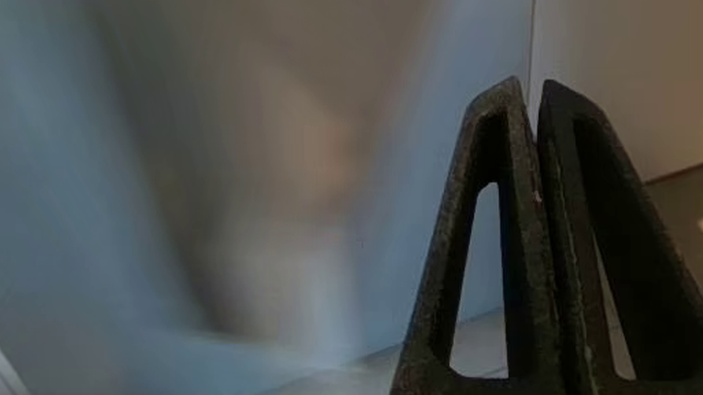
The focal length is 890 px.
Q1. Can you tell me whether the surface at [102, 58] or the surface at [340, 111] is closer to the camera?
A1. The surface at [102, 58].

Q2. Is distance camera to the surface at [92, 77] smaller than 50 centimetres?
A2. No.

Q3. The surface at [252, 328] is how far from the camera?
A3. 113.1 centimetres.

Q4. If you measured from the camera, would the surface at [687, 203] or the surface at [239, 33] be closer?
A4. The surface at [239, 33].

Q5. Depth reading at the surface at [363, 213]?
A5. 103.7 centimetres.

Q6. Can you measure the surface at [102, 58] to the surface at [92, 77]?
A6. 2.2 centimetres.

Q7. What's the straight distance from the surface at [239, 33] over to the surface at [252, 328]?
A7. 44.3 centimetres.

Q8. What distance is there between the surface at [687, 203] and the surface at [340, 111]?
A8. 72.3 centimetres.

